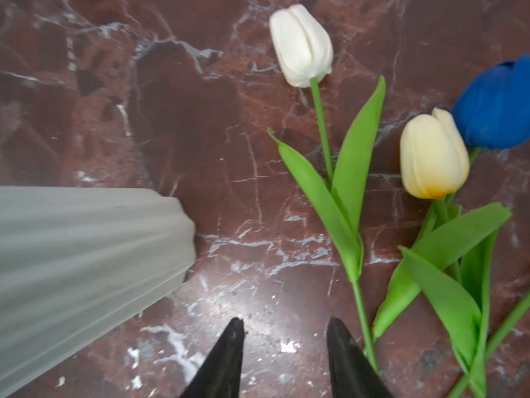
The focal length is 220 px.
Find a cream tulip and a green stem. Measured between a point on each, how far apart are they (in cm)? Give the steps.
Cream tulip: pixel (433, 152), depth ≈ 12.4 cm
Green stem: pixel (506, 324), depth ≈ 14.4 cm
Gap across the image ≈ 11.7 cm
Depth gap = 14.4 − 12.4 = 2.0 cm
Straight-line distance = √(gap across the image² + depth gap²) = √(11.7² + 2.0²) = 11.9 cm
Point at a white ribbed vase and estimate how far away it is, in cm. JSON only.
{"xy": [80, 254], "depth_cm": 10.0}
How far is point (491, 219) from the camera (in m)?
0.110
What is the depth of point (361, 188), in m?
0.144
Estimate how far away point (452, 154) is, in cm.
12.1
